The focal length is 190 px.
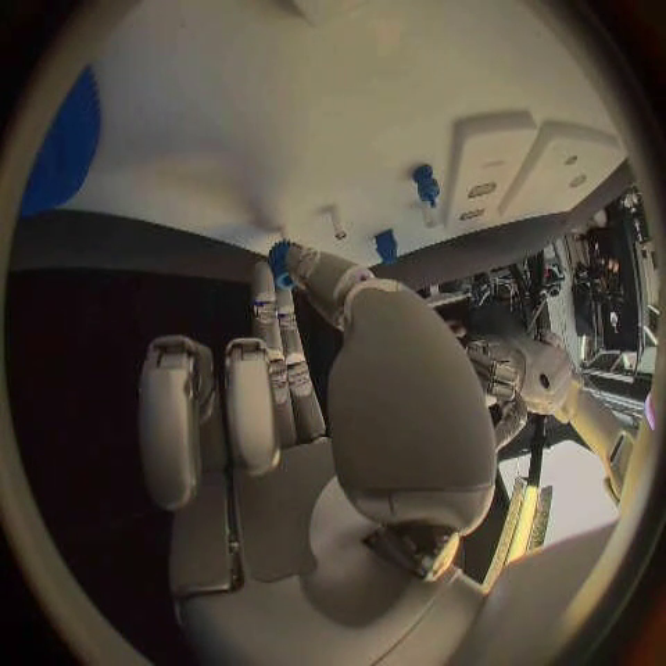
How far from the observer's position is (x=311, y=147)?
74 mm

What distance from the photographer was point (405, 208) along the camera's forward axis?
135 millimetres

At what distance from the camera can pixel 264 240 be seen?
140mm

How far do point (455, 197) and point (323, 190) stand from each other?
101mm

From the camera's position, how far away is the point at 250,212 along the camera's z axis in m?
0.106

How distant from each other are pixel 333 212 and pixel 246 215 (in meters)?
0.061

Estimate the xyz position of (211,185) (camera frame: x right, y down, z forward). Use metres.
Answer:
(-0.061, -0.062, 0.075)

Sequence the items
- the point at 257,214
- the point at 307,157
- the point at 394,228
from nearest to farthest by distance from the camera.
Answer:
the point at 307,157
the point at 257,214
the point at 394,228

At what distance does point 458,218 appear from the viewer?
13.9 cm

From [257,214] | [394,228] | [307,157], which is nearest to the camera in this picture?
[307,157]

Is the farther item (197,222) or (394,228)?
(394,228)

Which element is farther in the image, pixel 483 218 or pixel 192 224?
pixel 483 218

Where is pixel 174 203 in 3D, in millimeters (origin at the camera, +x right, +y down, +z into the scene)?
(-86, -58, 73)

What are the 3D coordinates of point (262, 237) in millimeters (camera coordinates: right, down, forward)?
(-52, -61, 136)

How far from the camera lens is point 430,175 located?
93 millimetres

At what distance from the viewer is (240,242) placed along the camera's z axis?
0.131 meters

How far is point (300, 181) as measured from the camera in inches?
3.66

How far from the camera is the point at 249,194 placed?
0.300 feet

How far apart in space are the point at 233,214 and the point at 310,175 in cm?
5.2

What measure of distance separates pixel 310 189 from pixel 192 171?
67 mm

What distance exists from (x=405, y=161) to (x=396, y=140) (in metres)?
0.018

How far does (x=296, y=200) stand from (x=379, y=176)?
0.178 ft
